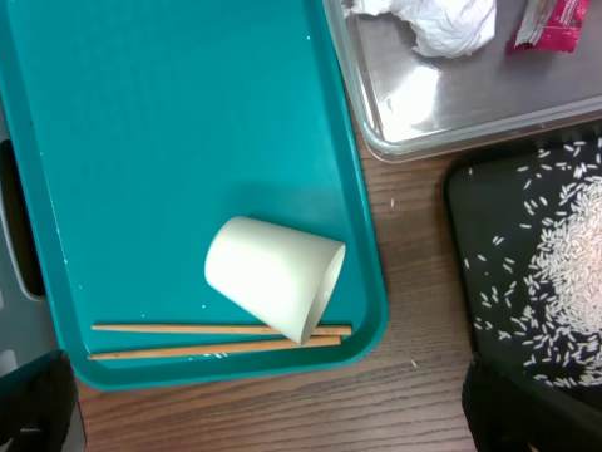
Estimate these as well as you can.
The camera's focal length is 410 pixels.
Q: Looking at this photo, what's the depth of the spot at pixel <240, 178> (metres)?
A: Around 0.333 metres.
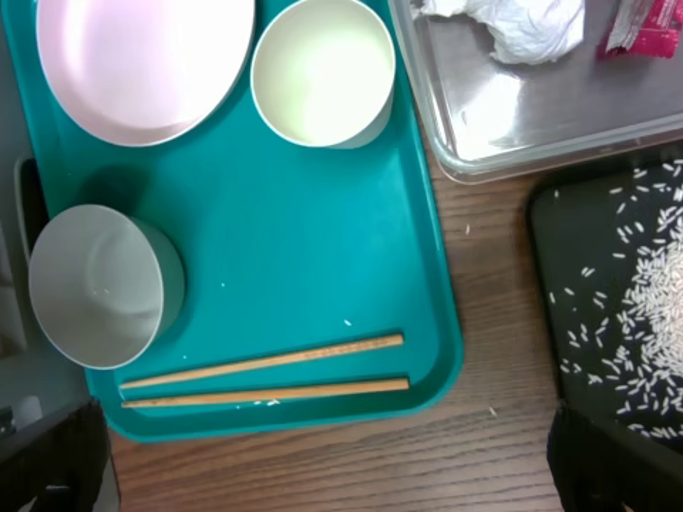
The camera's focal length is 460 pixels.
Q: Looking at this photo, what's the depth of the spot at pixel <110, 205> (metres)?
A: Around 0.372 metres.
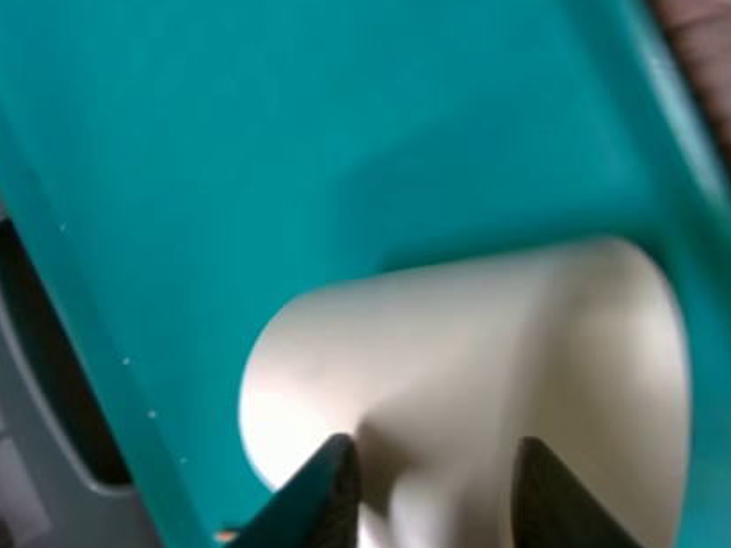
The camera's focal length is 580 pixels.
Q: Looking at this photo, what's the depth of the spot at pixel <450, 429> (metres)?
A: Around 0.086 metres.
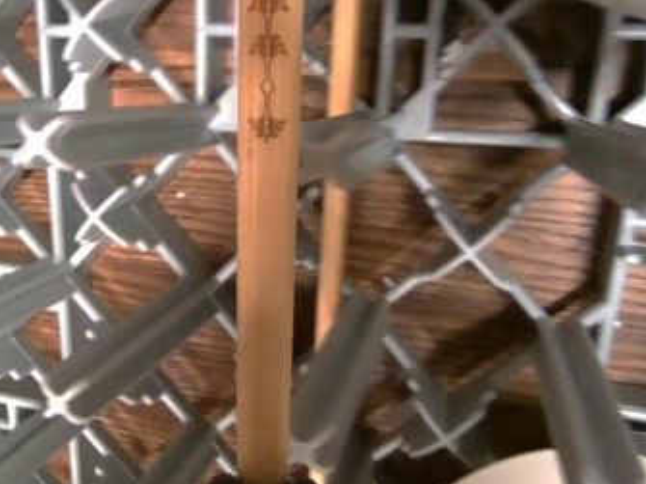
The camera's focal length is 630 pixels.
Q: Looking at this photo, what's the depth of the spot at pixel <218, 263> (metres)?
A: Around 0.199 metres.
